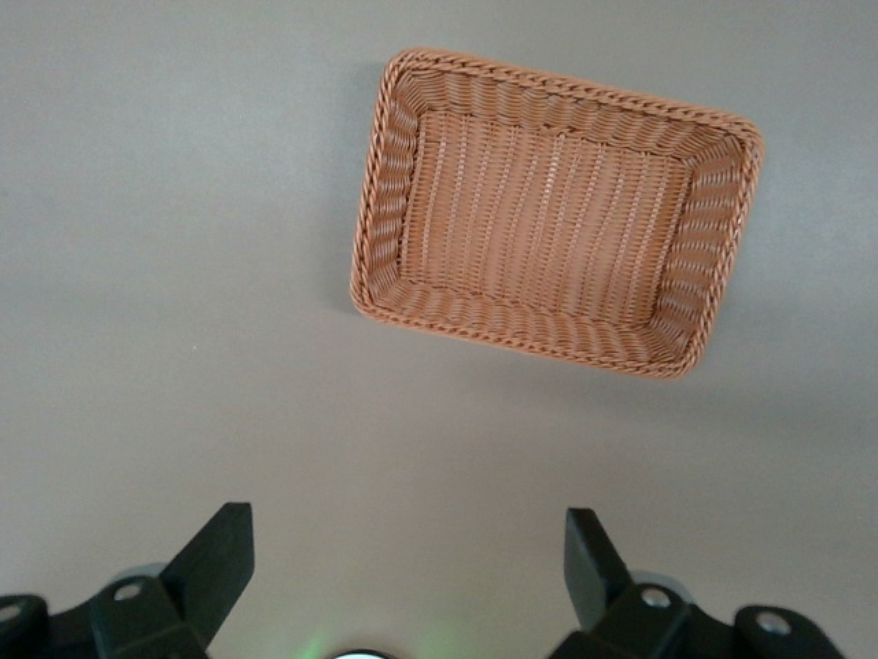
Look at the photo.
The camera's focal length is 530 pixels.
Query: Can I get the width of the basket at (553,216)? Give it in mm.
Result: About 245 millimeters.
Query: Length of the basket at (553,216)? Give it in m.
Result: It comes to about 0.343 meters.
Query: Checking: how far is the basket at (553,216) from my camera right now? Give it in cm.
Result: Its depth is about 53.9 centimeters.
